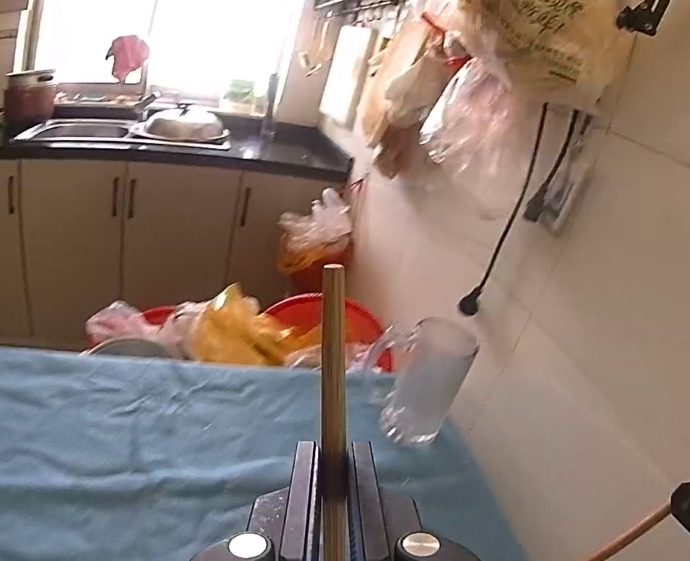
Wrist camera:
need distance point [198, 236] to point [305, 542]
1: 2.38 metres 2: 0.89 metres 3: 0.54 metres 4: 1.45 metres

4

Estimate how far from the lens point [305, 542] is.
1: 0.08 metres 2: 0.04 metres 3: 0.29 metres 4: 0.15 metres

1

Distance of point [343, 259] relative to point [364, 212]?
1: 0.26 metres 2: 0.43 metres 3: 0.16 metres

3

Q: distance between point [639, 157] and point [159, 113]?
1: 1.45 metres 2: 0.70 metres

1

